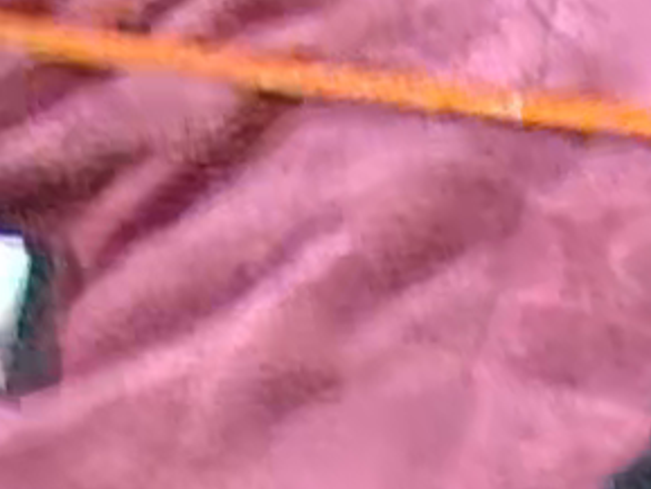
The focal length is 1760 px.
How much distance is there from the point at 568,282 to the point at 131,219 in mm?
176

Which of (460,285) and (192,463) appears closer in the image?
(192,463)

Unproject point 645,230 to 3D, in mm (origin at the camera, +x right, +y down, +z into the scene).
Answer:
(125, -5, 707)

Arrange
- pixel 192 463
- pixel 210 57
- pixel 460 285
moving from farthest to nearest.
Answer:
pixel 210 57 > pixel 460 285 > pixel 192 463

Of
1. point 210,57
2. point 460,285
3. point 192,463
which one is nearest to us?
point 192,463

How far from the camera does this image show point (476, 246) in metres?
0.70

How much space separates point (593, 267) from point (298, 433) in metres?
0.14

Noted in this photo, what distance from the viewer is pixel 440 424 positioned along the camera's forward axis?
658mm

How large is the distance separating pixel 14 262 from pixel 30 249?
0.01 metres

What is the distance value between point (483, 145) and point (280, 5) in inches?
6.34

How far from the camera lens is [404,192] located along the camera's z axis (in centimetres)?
71.4

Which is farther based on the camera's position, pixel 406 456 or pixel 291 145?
pixel 291 145

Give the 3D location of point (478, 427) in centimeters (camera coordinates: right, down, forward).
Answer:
(5.7, 6.8, 66.1)

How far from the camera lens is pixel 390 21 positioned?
32.91 inches

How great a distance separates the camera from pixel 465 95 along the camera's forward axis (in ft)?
2.47

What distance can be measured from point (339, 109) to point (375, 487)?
169 millimetres

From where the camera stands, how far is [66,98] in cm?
75.3

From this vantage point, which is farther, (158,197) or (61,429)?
(158,197)

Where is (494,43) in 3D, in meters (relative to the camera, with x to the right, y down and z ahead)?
(0.074, -0.089, 0.795)

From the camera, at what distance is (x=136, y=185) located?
710 millimetres

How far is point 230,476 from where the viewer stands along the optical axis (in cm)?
63.2

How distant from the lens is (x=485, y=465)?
648mm

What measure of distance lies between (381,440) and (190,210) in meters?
0.13
